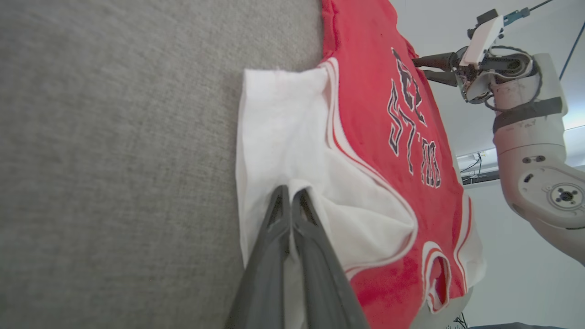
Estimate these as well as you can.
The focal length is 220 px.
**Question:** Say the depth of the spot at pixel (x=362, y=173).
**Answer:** Approximately 13.2 centimetres

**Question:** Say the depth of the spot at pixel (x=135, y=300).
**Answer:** Approximately 7.2 centimetres

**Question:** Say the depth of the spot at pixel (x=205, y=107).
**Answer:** Approximately 9.2 centimetres

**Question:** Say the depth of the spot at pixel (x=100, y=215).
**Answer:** Approximately 6.9 centimetres

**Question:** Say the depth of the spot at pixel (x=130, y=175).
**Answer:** Approximately 7.4 centimetres

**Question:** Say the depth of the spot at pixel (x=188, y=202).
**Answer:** Approximately 8.5 centimetres

